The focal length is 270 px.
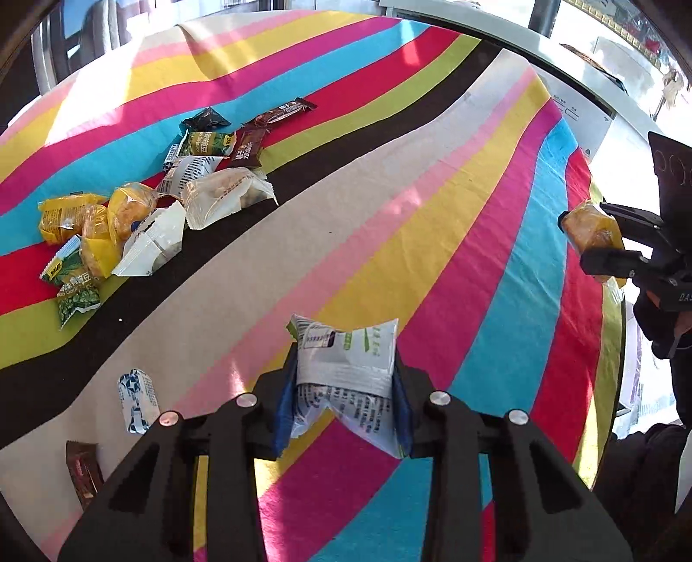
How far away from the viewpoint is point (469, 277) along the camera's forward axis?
0.182 m

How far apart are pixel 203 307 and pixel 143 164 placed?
0.203 metres

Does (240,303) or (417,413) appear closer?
(417,413)

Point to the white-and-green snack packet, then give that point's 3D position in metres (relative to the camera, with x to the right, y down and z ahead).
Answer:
(346,371), at (0.000, 0.031, 0.088)

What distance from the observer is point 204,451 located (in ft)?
0.200

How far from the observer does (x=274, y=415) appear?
0.237 ft

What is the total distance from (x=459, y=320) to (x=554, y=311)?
10.2 centimetres

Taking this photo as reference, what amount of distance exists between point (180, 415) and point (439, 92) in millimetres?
518

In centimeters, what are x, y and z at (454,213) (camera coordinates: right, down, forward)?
(9.7, -6.1, 22.0)

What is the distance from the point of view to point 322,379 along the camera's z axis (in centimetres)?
8.6

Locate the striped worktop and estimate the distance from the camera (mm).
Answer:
[432,215], 215 mm

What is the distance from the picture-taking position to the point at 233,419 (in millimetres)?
66

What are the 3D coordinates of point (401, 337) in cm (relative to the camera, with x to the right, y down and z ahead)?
(3.3, 3.4, 15.3)

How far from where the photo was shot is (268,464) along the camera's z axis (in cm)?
10.8

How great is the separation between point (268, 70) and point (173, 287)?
0.348 metres

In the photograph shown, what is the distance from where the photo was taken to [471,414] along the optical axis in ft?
0.219

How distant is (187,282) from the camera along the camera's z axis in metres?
0.160

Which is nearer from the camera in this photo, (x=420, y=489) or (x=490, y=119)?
(x=420, y=489)

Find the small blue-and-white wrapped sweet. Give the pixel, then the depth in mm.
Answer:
[138,400], 101 mm

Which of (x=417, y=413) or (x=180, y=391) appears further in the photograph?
(x=180, y=391)

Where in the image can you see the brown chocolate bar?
(85, 472)
